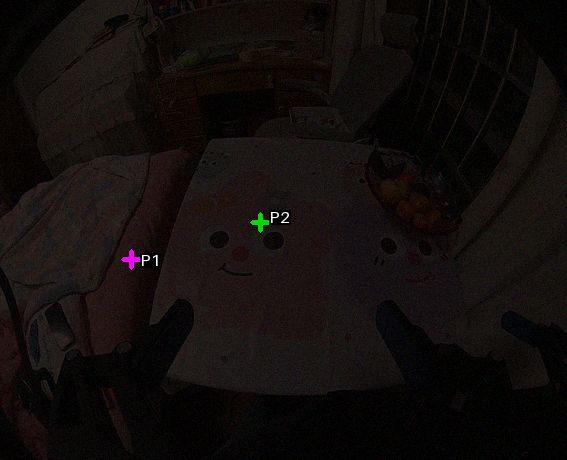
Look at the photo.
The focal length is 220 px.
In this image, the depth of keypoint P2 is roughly 462 mm.
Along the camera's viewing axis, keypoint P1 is 554 mm out.
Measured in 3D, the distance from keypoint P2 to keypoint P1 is 440 mm.
